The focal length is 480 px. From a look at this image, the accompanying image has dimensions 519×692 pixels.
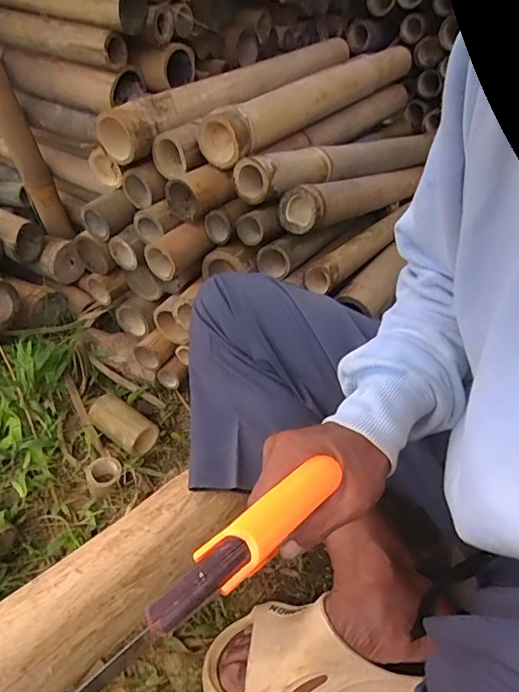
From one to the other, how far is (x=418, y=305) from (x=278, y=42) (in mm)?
839

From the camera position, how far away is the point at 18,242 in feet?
2.916

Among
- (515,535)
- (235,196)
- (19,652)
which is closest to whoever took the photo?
(515,535)

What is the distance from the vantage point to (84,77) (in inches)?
27.98

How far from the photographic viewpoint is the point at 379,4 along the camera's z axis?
110.2 cm

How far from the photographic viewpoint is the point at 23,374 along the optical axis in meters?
0.739

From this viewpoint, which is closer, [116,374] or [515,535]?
[515,535]

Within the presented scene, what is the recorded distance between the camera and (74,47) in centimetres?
68.0

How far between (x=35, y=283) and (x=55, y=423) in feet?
1.076

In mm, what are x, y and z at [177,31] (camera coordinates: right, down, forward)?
(-121, -467, 713)

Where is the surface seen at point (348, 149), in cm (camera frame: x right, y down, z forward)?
(14.2, -31.2, 76.4)

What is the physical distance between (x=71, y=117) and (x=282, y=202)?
1.425 ft

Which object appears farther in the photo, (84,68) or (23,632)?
(84,68)

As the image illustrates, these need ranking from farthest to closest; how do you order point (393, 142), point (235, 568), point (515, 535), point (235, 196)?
point (393, 142) → point (235, 196) → point (235, 568) → point (515, 535)

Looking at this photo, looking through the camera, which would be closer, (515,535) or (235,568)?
(515,535)

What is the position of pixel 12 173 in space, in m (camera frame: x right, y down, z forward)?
(-0.511, -0.358, 0.995)

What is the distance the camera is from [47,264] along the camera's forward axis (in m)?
0.917

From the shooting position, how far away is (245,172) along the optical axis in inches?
23.78

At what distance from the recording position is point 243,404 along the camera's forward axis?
51.1 cm

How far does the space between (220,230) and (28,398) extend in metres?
0.399

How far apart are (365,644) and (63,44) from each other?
0.836 m

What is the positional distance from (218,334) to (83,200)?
64.3 cm

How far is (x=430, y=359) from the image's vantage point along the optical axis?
0.374 m
